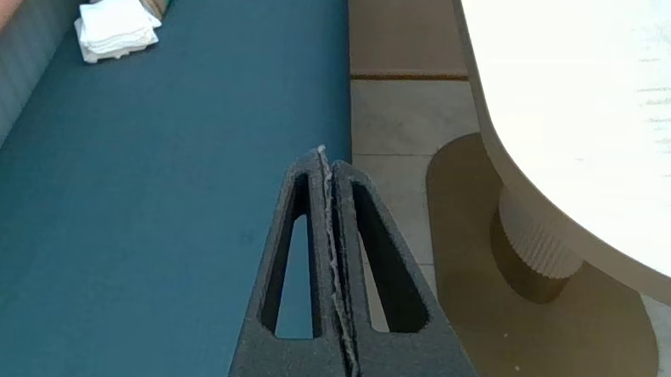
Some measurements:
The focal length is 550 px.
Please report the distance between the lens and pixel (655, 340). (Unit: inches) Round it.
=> 43 inches
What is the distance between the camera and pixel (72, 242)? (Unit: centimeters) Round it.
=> 65 centimeters
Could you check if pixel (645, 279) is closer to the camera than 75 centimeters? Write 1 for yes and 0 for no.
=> 1
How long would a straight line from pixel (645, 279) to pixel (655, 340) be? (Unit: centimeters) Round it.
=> 91 centimeters
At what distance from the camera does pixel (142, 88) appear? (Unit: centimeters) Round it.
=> 86 centimeters
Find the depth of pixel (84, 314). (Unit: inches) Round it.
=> 23 inches
